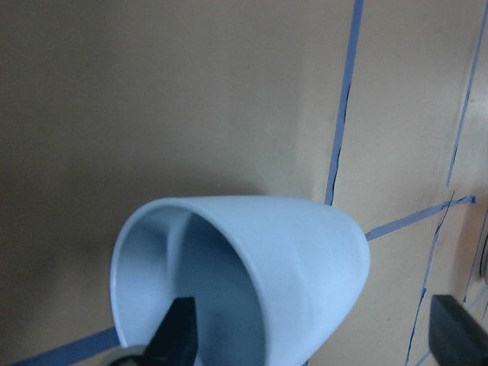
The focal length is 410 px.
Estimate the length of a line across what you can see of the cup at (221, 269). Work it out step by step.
Real size ≈ 8.3 cm
Edges: (142, 206), (318, 346)
Size in pixels = √((318 − 142)² + (346 − 206)²) = 225 px
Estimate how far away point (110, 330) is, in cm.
16.7
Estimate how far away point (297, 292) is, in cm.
13.2
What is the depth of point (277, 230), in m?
0.14
